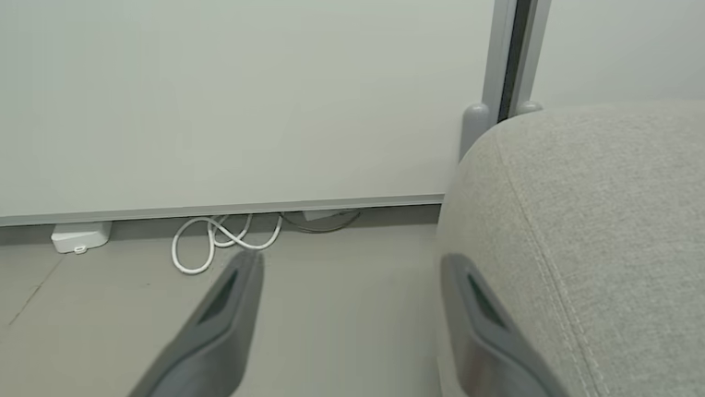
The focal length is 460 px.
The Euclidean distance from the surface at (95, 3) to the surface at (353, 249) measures 51.5cm.
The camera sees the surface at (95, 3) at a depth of 60.1cm.
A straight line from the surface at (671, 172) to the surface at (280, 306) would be 54.0cm long.
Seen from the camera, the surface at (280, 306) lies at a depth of 68.4cm.
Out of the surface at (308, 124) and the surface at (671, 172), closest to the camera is the surface at (671, 172).
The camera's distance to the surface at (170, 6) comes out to 60.7cm.
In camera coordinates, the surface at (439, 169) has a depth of 75.2cm.
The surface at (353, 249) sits 79.0cm from the camera.
